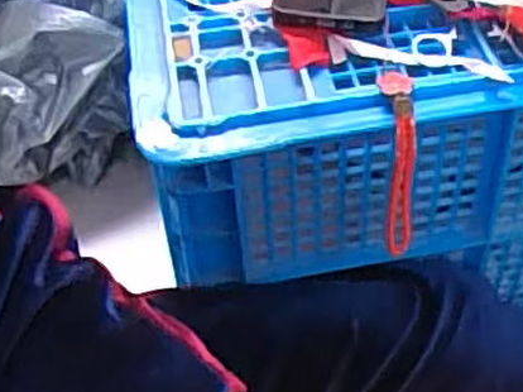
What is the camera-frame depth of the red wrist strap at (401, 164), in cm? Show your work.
Edges: (394, 69), (404, 253)
Actual size across the view ≈ 12.5 cm
Size in the image = sqrt((404 - 394)^2 + (253 - 69)^2) = 184 px
Focal length ≈ 840 px
Depth = focal length * actual size / size in the image = 840 * 12.5 / 184 = 57.1 cm
